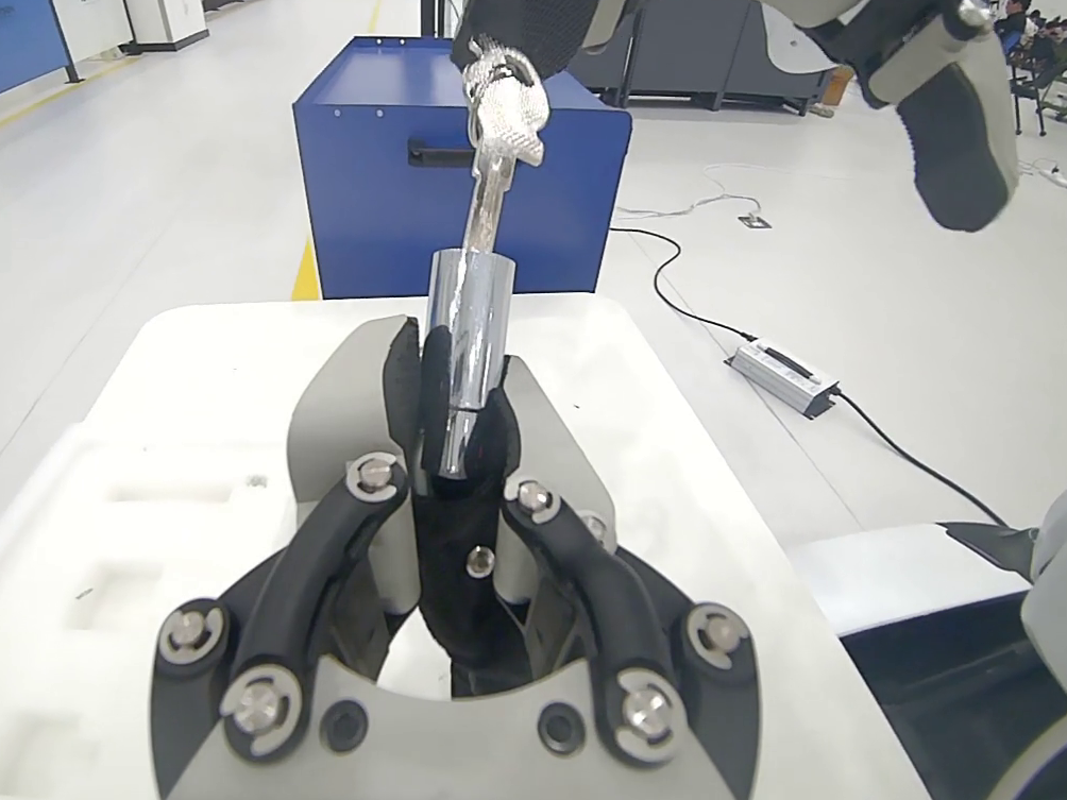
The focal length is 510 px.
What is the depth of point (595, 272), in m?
0.74
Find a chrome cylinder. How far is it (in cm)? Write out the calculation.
Pixel: (471, 284)
Opposite edges: (450, 477), (475, 250)
Apparent size = √((475 - 450)² + (477 - 250)²) = 228 px
Actual size ≈ 5.1 cm
Distance from the camera = focal length × actual size / apparent size = 510 × 5.1 / 228 = 11.4 cm
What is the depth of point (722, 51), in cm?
365.0
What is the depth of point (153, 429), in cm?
47.0
